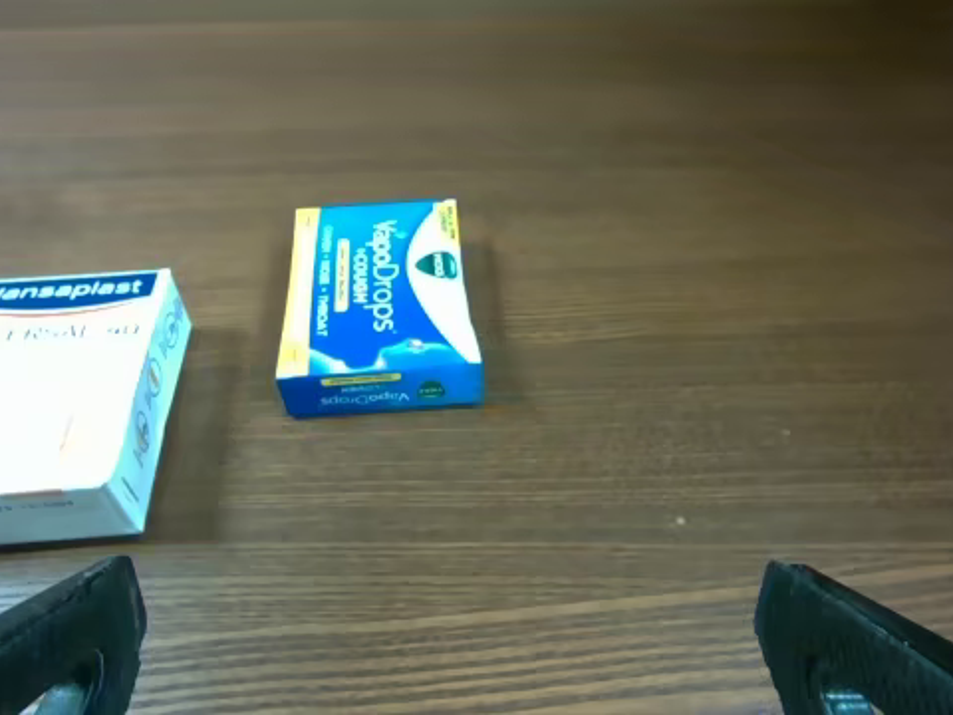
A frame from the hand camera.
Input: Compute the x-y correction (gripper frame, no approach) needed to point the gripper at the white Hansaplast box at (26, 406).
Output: 15.3 cm to the left / 3.7 cm down
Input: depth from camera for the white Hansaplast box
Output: Approx. 22.1 cm
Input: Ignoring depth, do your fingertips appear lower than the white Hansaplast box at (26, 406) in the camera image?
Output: Yes
